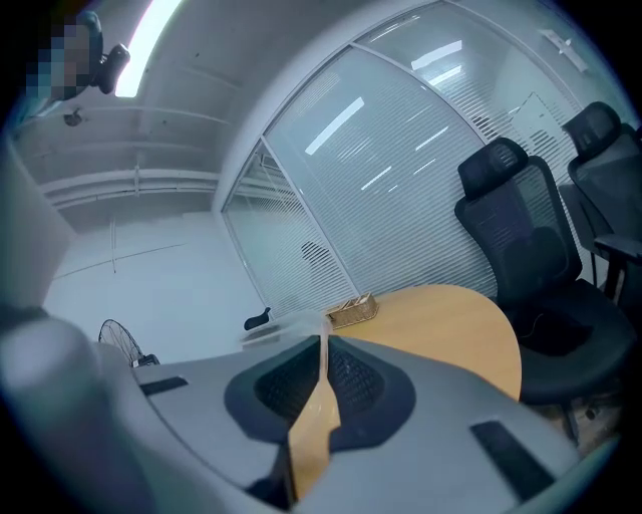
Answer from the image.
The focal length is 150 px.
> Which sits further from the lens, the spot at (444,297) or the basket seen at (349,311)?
The basket seen at (349,311)
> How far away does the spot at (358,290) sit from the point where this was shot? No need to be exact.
40 inches
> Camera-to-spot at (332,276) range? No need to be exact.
44 inches
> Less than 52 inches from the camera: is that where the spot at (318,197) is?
Yes
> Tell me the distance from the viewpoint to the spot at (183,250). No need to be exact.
59 inches
